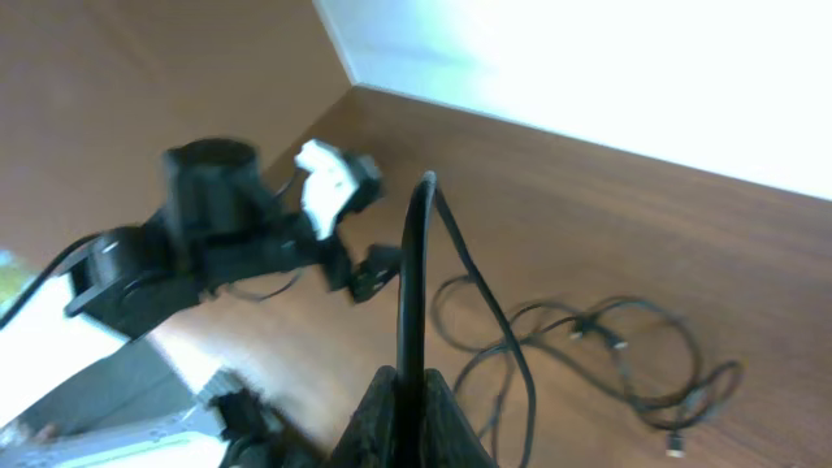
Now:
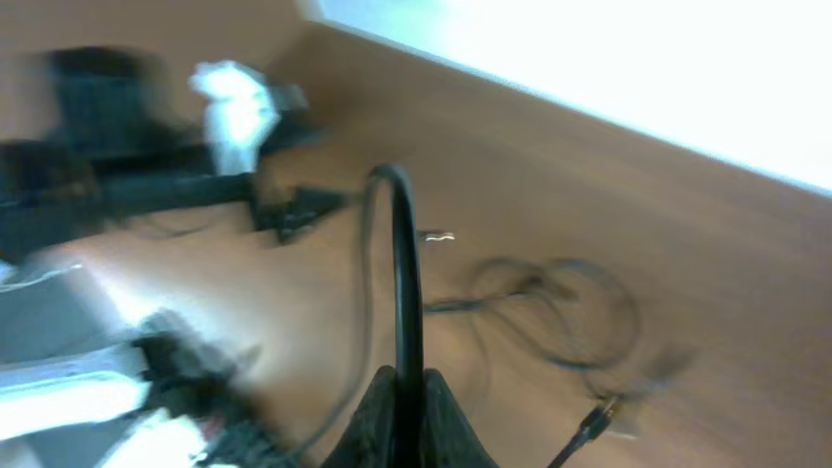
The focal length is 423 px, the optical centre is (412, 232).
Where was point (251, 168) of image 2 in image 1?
[328, 233]
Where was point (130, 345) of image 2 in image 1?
[212, 404]
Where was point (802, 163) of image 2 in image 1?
out of view
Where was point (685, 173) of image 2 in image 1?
[732, 205]
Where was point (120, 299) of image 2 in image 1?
[182, 359]
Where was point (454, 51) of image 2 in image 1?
[486, 105]
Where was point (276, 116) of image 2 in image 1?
[354, 186]
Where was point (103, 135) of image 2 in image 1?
[214, 215]
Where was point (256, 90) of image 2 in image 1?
[334, 163]
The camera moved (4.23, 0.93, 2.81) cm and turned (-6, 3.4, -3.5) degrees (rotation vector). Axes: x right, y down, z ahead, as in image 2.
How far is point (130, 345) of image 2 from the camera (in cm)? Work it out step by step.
Same point in image 1: (212, 404)
Lens distortion: small
Corrected for the turn = (212, 404) rotated by (6, -3.4, 3.5) degrees = (179, 346)
Parallax in x = 179 − 130 = 49 px
Pixels from centre = 179 − 412 = -233 px
Depth = (focal length × move right − pixels from centre × move ahead) / parallax = (423 × 4.23 − (-233) × 2.81) / 49 = (1789.29 − (-654.73)) / 49 = 2444.02 / 49 = 49.9 cm
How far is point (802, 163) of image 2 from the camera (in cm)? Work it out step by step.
Same point in image 1: out of view, so can't triangulate
Estimated depth ≈ 60.3 cm
